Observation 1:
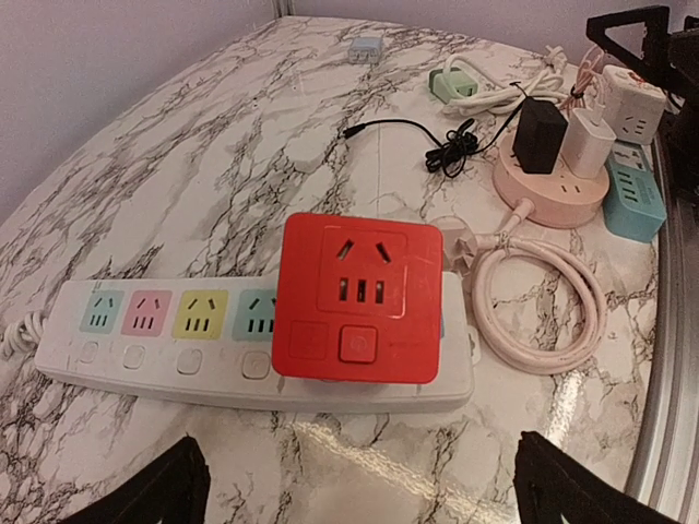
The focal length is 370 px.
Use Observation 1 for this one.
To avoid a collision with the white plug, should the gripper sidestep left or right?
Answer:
left
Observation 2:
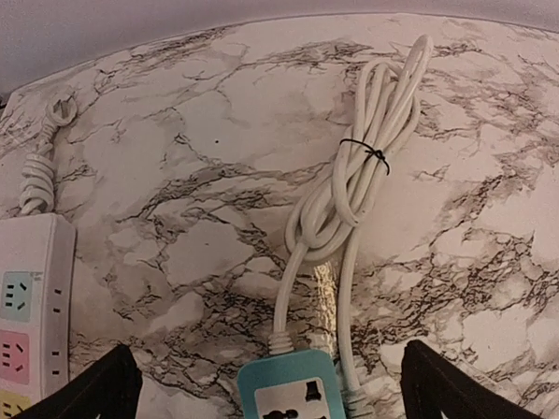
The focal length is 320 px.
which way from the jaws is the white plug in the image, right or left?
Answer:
left
